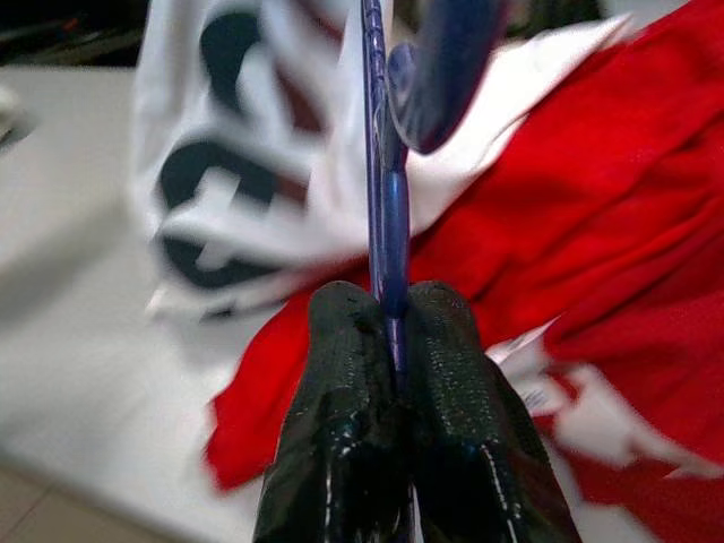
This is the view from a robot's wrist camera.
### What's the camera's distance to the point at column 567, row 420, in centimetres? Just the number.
17.6

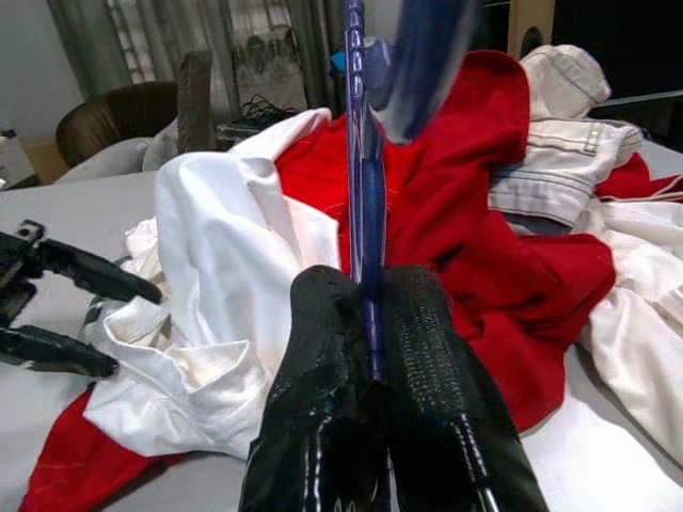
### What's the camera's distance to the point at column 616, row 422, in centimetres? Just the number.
24.0

